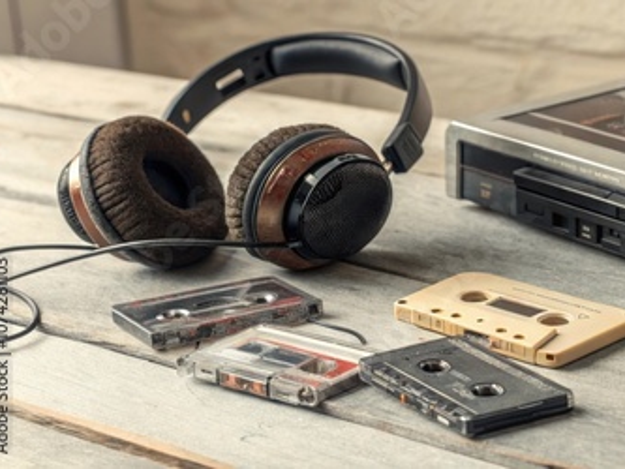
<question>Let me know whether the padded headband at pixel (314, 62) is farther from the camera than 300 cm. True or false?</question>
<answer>false</answer>
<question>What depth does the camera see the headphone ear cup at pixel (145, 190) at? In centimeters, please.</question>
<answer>128.8 cm</answer>
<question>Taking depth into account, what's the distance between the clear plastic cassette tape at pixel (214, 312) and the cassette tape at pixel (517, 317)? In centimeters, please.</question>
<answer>15.6 cm</answer>
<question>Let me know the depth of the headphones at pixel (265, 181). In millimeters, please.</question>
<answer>1277 mm</answer>
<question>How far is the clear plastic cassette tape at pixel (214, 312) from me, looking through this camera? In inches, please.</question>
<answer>49.2 in</answer>
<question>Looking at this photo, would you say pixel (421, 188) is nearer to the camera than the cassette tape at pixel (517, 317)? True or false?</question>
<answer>false</answer>
